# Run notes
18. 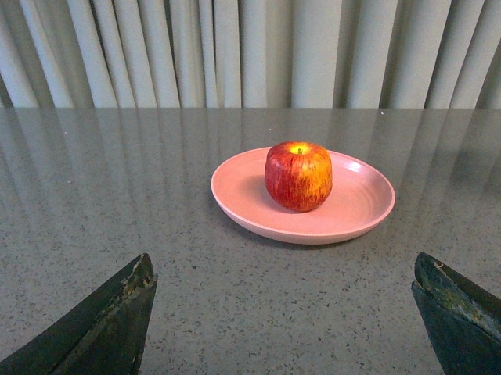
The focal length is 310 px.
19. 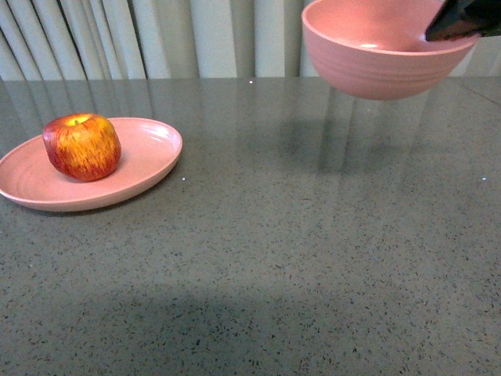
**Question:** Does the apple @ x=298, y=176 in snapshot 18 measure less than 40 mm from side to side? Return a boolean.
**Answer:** false

